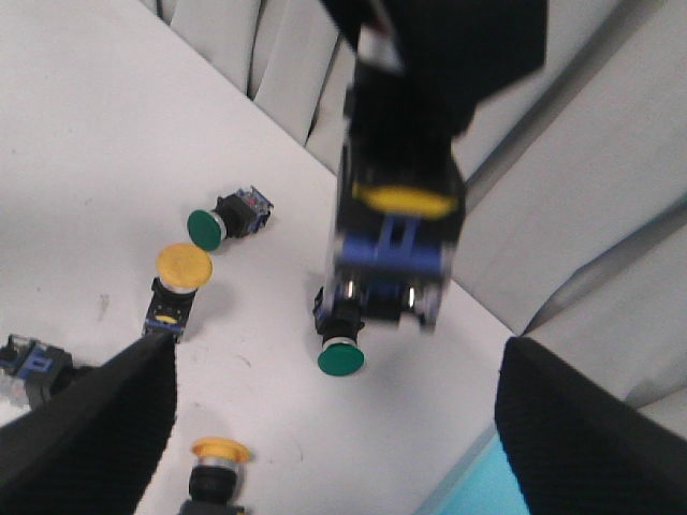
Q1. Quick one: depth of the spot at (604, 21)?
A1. 39.2 cm

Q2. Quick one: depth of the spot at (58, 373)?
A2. 32.6 cm

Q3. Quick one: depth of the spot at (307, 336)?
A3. 46.5 cm

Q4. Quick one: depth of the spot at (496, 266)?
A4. 53.5 cm

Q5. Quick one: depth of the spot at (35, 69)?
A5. 54.8 cm

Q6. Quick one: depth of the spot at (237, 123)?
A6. 62.0 cm

